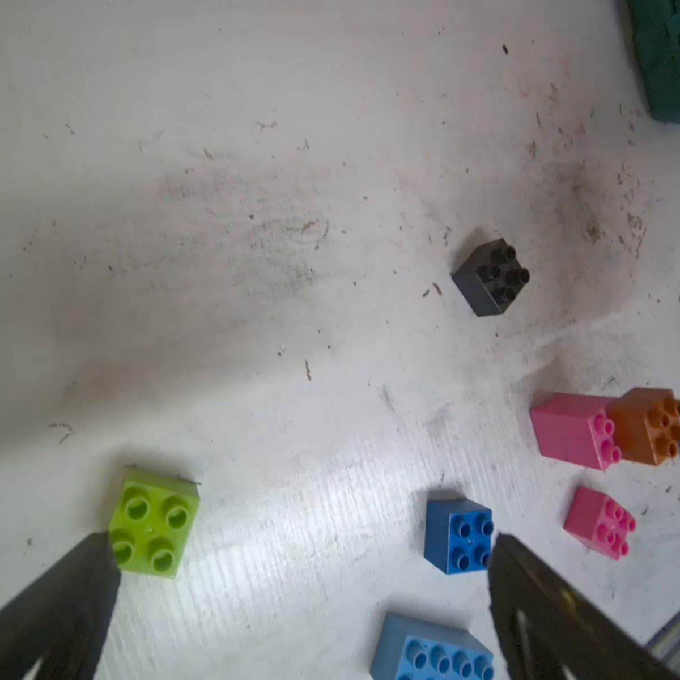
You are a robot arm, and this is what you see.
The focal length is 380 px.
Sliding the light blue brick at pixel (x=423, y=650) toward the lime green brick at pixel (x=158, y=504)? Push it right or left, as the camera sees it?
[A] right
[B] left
[B]
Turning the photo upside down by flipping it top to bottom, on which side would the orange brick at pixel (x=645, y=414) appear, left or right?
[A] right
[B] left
[A]
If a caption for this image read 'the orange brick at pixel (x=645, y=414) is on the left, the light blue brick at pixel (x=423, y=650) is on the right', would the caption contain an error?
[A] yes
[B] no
[A]
